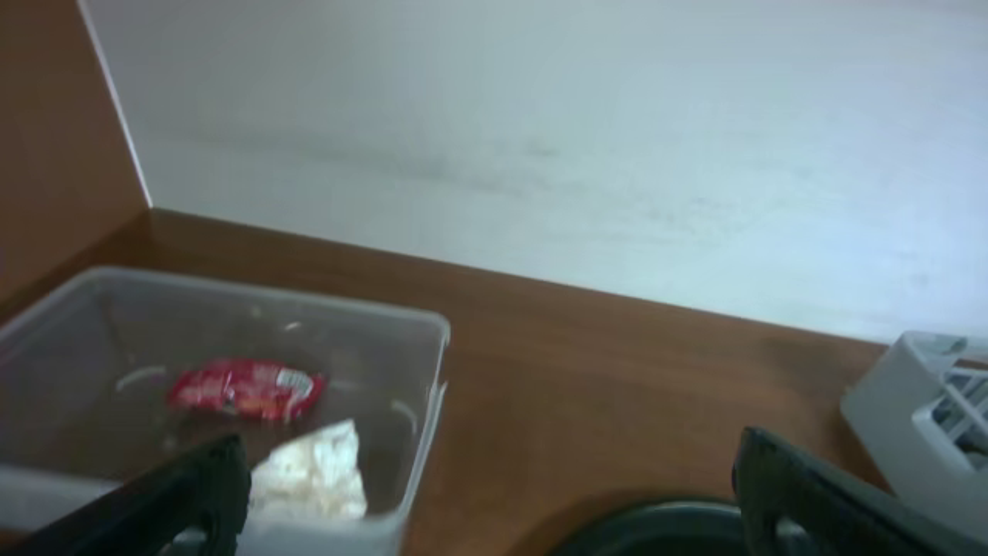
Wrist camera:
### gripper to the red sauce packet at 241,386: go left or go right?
Left.

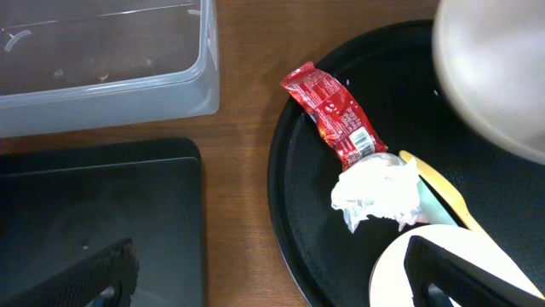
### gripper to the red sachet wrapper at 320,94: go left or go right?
Right.

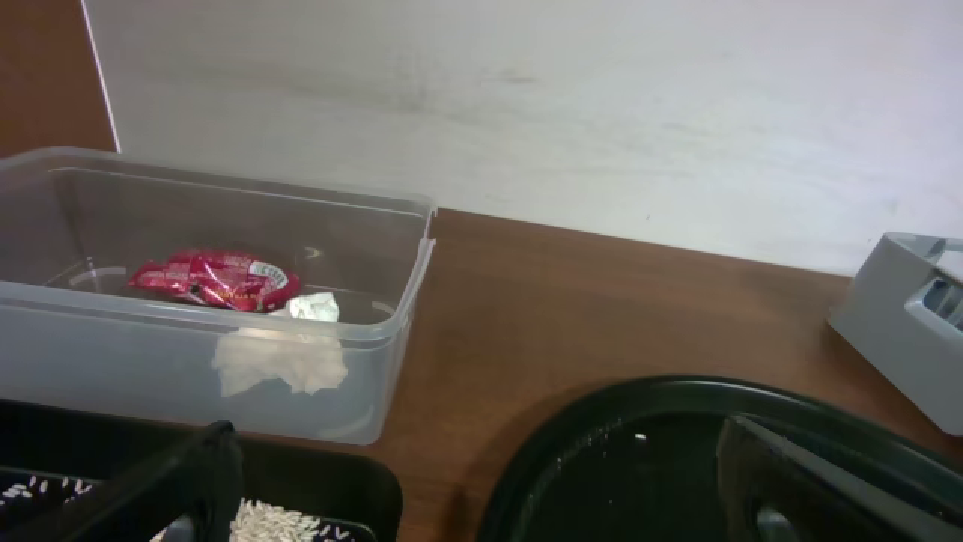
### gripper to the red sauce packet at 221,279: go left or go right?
Left.

